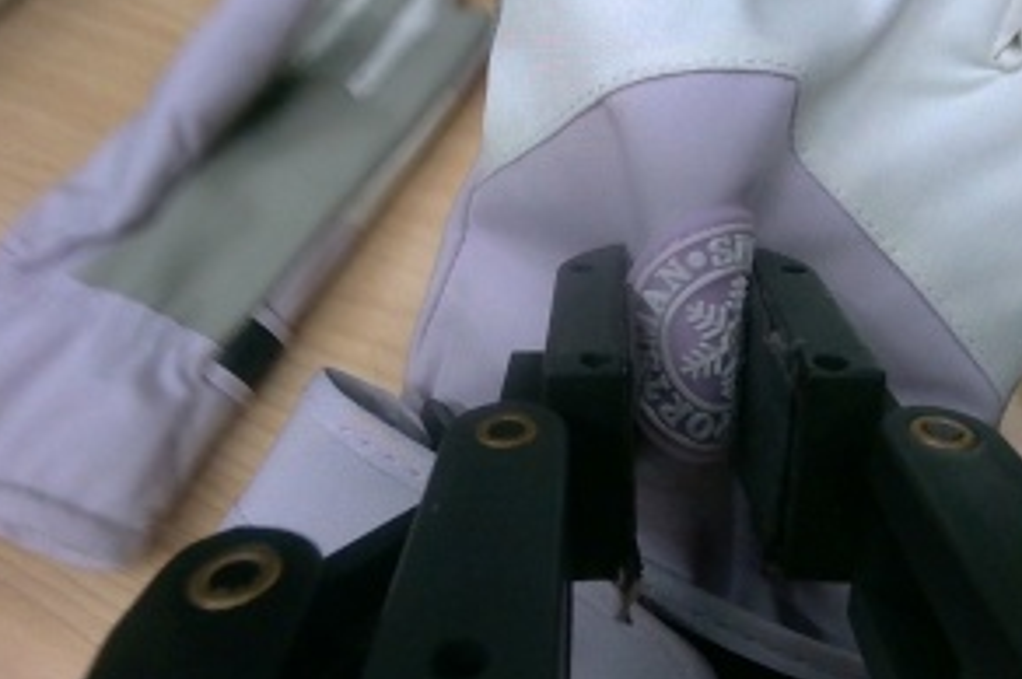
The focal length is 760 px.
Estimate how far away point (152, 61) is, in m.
0.319
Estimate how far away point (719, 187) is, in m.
0.093
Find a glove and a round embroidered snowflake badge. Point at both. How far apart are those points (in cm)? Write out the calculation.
Glove: pixel (845, 61), depth ~ 10.0 cm
Round embroidered snowflake badge: pixel (691, 288), depth ~ 9.3 cm
Offset in the image plane ~ 3.7 cm
Depth offset = 10.0 - 9.3 = 0.7 cm
Total distance = sqrt(offset in the image plane**2 + depth offset**2) = sqrt(3.7**2 + 0.7**2) = 3.8 cm
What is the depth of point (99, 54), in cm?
32.4
